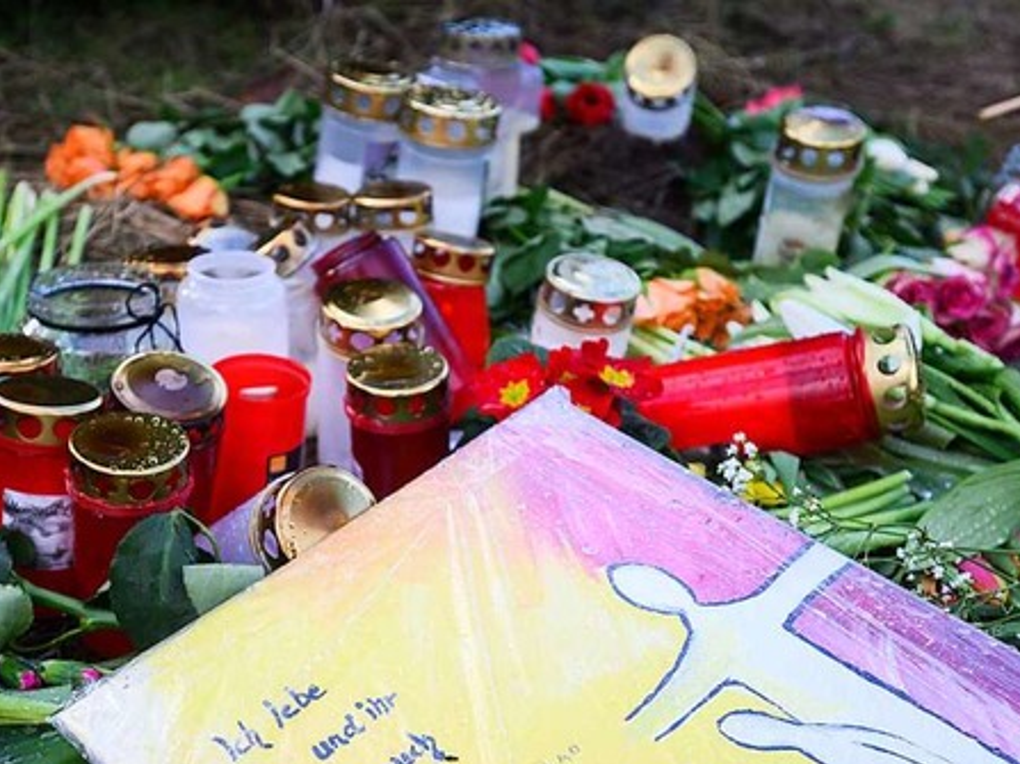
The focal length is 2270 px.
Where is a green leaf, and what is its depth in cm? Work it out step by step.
Position in the image: (154, 578)
Edges: (142, 646), (165, 514)
Size in the image = √((165 - 142)² + (646 - 514)²) = 134 px
Real size ≈ 6.7 cm
Distance from the camera = focal length · real size / size in the image = 2270 · 6.7 / 134 = 113.5 cm
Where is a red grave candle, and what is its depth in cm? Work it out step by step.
Position in the image: (790, 393)
Edges: (637, 407), (918, 382)
Size in the image = √((918 - 637)² + (407 - 382)²) = 282 px
Real size ≈ 17.0 cm
Distance from the camera = focal length · real size / size in the image = 2270 · 17.0 / 282 = 136.8 cm
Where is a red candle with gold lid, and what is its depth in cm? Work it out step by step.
Position in the image: (37, 466)
Edges: (33, 375), (44, 587)
Size in the image = √((44 - 33)² + (587 - 375)²) = 212 px
Real size ≈ 11.5 cm
Distance from the camera = focal length · real size / size in the image = 2270 · 11.5 / 212 = 123.1 cm
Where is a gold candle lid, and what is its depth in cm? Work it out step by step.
Position in the image: (128, 459)
Edges: (71, 457), (185, 459)
Size in the image = √((185 - 71)² + (459 - 457)²) = 114 px
Real size ≈ 5.9 cm
Distance from the camera = focal length · real size / size in the image = 2270 · 5.9 / 114 = 117.5 cm
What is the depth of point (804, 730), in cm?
103.8
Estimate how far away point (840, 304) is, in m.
1.52
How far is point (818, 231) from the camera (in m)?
1.71
